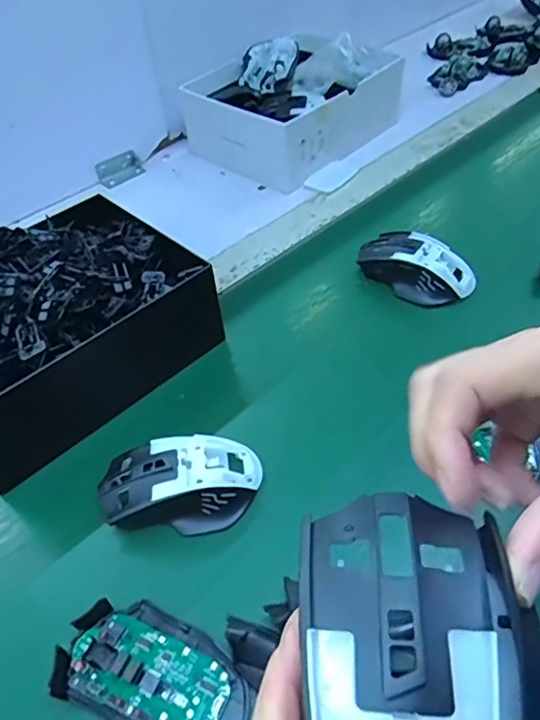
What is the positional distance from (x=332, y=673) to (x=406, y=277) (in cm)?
42.7

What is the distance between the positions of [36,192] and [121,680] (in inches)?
22.42

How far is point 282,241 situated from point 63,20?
356 millimetres

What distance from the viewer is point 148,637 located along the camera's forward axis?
34.0cm

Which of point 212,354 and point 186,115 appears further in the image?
point 186,115

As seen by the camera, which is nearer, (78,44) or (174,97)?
(78,44)

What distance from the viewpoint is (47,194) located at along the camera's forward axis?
0.693m

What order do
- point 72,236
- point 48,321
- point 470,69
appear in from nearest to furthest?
1. point 48,321
2. point 72,236
3. point 470,69

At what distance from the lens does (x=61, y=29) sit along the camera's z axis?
2.087 ft

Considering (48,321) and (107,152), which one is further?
(107,152)

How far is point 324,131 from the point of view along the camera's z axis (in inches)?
26.78

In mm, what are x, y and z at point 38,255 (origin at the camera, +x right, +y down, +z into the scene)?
(-194, -87, 466)

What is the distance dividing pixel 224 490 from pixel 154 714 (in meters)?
0.136

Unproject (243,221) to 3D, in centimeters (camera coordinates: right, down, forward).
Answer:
(-3.2, -16.5, 66.2)

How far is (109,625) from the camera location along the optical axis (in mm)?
342

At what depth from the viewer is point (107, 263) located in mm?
459

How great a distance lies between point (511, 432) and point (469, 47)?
93.6cm

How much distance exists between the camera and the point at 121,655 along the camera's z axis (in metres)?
0.332

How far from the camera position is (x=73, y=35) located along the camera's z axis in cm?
64.5

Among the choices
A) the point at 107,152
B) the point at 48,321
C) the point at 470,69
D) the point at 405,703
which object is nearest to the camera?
the point at 405,703

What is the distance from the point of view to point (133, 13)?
2.201ft

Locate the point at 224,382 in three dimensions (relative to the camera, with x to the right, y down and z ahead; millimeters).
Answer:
(-43, 21, 519)

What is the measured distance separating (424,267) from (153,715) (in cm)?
40.8
